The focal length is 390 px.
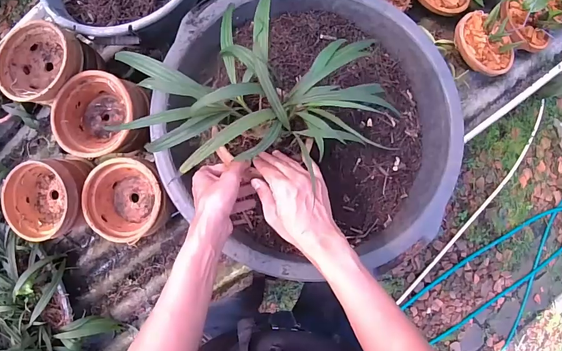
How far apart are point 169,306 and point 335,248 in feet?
0.713

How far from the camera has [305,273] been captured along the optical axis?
24.04 inches

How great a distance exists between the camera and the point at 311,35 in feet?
2.279

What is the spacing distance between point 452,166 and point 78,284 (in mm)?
869

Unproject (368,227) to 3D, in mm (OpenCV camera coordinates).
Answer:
(157, 87, 669)

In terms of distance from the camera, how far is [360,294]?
0.446m

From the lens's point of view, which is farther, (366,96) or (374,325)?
(366,96)

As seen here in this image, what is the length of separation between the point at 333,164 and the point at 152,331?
1.394 ft

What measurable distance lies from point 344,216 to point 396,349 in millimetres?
318

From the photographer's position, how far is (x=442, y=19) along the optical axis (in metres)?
0.847

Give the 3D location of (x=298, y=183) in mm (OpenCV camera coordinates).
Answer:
(22, 9, 487)

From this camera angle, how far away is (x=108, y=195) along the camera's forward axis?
675 mm

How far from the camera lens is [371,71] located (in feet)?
2.278

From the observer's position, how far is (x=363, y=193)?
69.0 cm

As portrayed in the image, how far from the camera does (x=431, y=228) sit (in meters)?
0.621

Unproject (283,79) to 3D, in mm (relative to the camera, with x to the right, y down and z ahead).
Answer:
(7, -174, 680)

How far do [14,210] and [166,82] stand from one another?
0.397 m

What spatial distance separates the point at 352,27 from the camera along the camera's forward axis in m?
0.702

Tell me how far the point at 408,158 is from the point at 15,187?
740 millimetres
